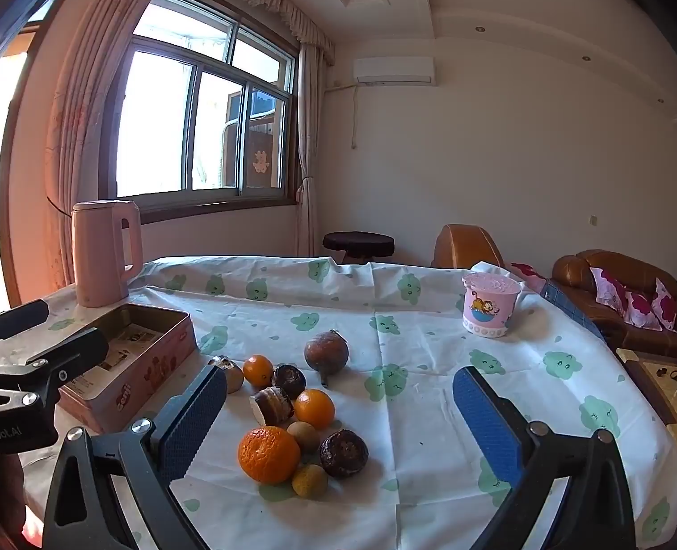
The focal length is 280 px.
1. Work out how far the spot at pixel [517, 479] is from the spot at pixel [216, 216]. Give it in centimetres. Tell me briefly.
I'd say 182.7 cm.
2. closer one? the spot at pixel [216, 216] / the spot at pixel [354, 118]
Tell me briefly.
It's the spot at pixel [216, 216].
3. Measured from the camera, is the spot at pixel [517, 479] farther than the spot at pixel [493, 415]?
nope
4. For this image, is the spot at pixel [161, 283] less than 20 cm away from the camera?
nope
